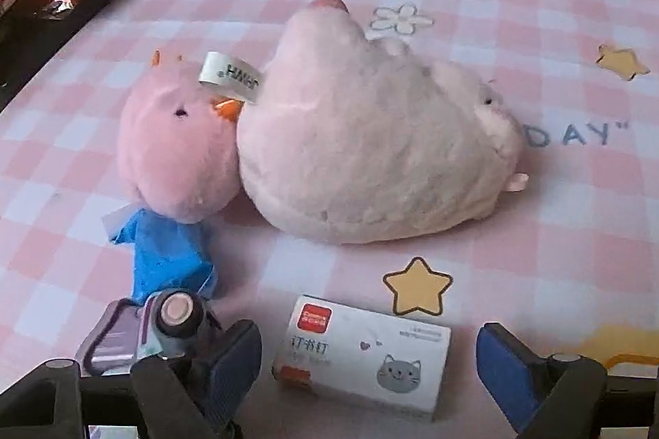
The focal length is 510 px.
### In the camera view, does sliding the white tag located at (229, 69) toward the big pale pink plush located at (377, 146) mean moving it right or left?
Right.

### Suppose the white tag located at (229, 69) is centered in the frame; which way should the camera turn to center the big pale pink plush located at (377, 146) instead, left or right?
Right.

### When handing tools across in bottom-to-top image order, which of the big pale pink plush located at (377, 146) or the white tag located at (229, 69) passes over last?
The white tag.

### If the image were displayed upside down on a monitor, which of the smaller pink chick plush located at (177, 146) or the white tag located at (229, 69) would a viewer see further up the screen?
The smaller pink chick plush.

